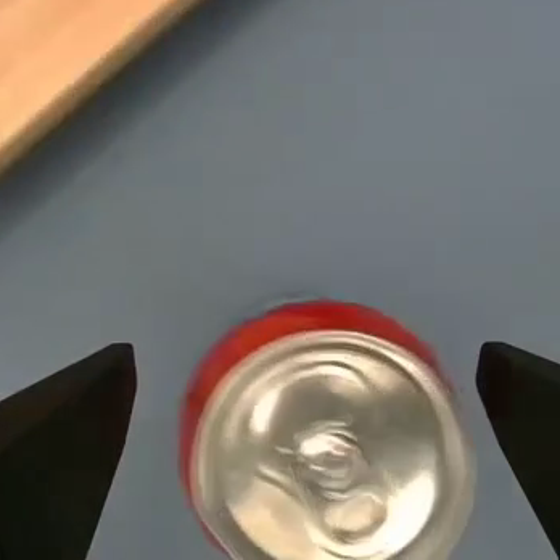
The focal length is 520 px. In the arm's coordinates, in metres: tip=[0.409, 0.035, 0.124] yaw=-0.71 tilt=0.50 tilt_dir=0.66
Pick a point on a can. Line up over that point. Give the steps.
Can: pixel (327, 462)
Going straight down, the gripper lands at: (283, 361)
Offset right in the picture ≈ 0.011 m
Offset up in the picture ≈ -0.027 m
Picture right, in the arm's axes = (cos(yaw), sin(yaw)) = (cos(-0.71), sin(-0.71)) = (0.758, -0.652)
Picture up, in the arm's axes = (-sin(yaw), cos(yaw)) = (0.652, 0.758)
Move = offset right × picture right + offset up × picture up = 0.011 × (0.758, -0.652) + (-0.027) × (0.652, 0.758) = (-0.009, -0.028) m
Target = tip + move = (0.409, 0.035) + (-0.009, -0.028) = (0.400, 0.007) m
Distance to move = √((-0.009)² + (-0.028)²) = 0.029 m
Already lined up (within 0.02 m)? 0.029 ≥ 0.02, so no
